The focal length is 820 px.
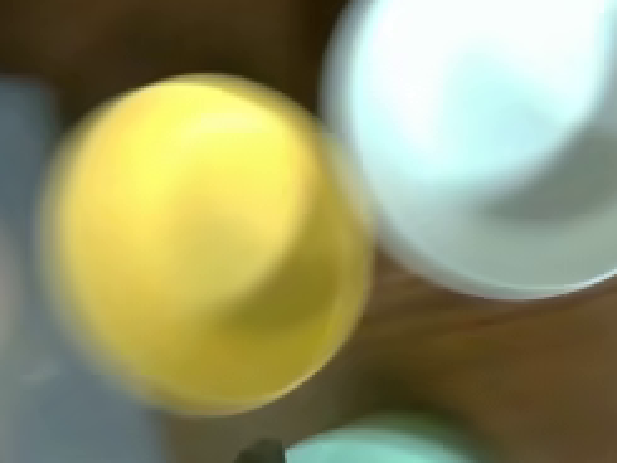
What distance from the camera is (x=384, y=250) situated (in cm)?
32.2

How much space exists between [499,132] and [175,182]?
0.135 meters

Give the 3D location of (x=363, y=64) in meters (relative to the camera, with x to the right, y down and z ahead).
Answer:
(0.019, -0.056, 0.271)

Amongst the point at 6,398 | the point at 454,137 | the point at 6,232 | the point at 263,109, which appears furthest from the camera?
the point at 6,398

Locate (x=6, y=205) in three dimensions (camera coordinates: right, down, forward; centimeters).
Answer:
(-12.4, -1.2, 36.6)

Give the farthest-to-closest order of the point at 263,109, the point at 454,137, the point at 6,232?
the point at 6,232
the point at 263,109
the point at 454,137

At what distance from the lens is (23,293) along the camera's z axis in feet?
1.192

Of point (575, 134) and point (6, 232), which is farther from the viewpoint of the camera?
point (6, 232)

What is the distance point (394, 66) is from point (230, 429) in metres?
0.174

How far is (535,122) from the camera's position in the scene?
28.8 cm

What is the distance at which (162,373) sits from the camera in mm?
325

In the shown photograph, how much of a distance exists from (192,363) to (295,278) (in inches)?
2.01

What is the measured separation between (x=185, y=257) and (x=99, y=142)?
0.066 m

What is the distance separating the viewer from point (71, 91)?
360 millimetres

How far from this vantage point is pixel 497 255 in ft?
0.916

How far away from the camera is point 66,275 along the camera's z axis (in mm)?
320

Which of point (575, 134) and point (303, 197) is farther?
point (303, 197)

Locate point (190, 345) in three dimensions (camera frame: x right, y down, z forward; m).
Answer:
(-0.045, 0.045, 0.337)

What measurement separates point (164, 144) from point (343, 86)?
0.094 meters

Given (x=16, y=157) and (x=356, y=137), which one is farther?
(x=16, y=157)

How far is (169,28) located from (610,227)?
19.1 centimetres

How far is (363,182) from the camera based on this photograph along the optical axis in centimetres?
27.8

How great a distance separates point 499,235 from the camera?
0.959 feet
